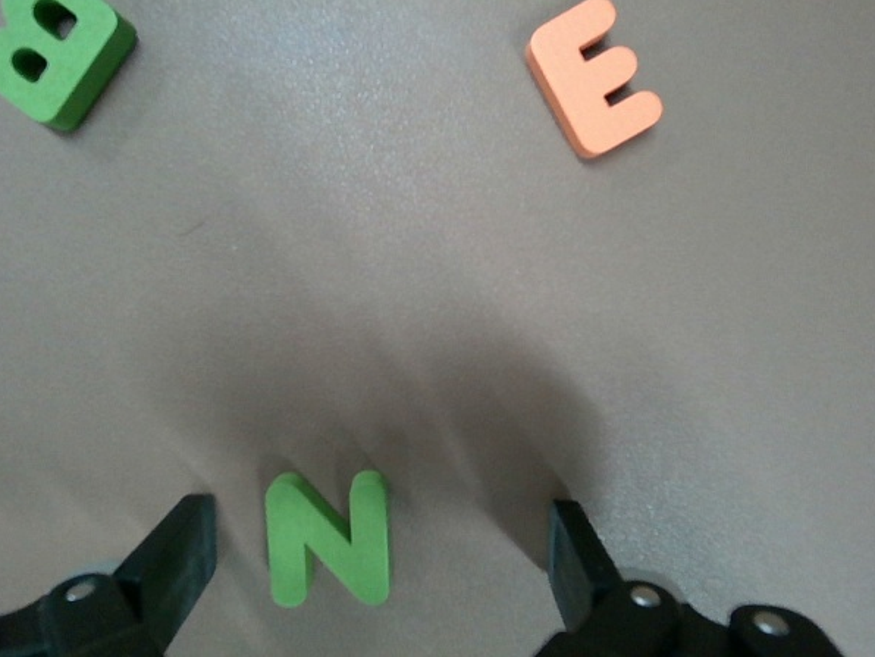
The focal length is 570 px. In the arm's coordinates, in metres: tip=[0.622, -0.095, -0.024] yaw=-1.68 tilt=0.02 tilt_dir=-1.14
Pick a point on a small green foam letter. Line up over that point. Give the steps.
Small green foam letter: at (304, 525)
Going straight down, the gripper lands at: (382, 525)
Gap right in the picture: about -0.017 m
Gap up in the picture: about 0.012 m
Picture right, in the arm's axes = (cos(yaw), sin(yaw)) = (cos(-1.68), sin(-1.68)) = (-0.109, -0.994)
Picture up, in the arm's axes = (-sin(yaw), cos(yaw)) = (0.994, -0.109)
Move = gap right * picture right + gap up * picture up = -0.017 * (-0.109, -0.994) + 0.012 * (0.994, -0.109) = (0.014, 0.016) m
Goal = tip + move = (0.622, -0.095) + (0.014, 0.016) = (0.636, -0.079) m
Distance to move = sqrt(0.014^2 + 0.016^2) = 0.021 m
Lined up before the move (within 0.02 m)? 0.021 >= 0.02, so no
